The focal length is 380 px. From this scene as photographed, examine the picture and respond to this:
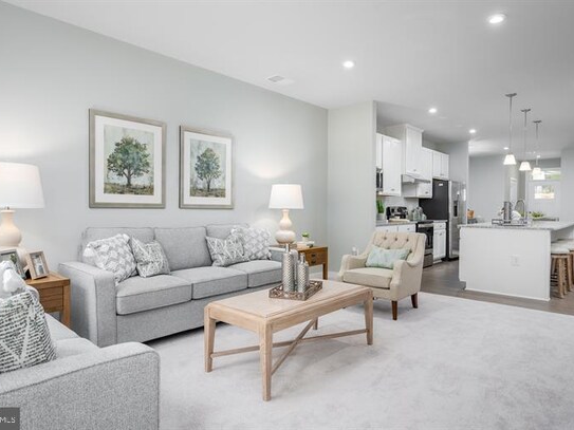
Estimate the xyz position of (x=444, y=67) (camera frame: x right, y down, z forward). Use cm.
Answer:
(174, -164, 417)

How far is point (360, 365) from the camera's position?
2.60 m

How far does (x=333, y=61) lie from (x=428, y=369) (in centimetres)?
314

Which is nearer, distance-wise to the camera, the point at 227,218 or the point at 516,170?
the point at 227,218

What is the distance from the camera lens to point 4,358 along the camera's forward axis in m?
1.10

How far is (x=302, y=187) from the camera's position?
5620 mm

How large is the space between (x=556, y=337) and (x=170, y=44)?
14.4 feet

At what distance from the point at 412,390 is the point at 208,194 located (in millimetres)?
3013

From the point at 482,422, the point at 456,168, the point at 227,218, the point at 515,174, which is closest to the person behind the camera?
the point at 482,422

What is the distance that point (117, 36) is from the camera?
3540 millimetres

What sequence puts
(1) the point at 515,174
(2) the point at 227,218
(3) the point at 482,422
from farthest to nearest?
(1) the point at 515,174 > (2) the point at 227,218 > (3) the point at 482,422

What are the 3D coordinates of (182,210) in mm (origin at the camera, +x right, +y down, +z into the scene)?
(-1157, -46, 4177)

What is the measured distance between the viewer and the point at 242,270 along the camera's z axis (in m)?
3.62

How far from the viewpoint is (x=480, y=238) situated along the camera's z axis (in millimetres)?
5071

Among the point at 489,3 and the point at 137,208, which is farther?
the point at 137,208

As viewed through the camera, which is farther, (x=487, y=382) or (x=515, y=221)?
(x=515, y=221)

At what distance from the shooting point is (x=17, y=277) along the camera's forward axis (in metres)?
1.47

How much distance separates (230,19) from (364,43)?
1286 mm

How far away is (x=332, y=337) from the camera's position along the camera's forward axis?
2.89 meters

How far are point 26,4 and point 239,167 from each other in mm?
2536

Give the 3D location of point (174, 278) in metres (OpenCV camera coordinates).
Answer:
(-0.95, 0.54, 3.20)

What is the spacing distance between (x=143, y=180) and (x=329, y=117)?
3.31 meters

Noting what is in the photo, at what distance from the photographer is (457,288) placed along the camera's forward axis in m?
5.15
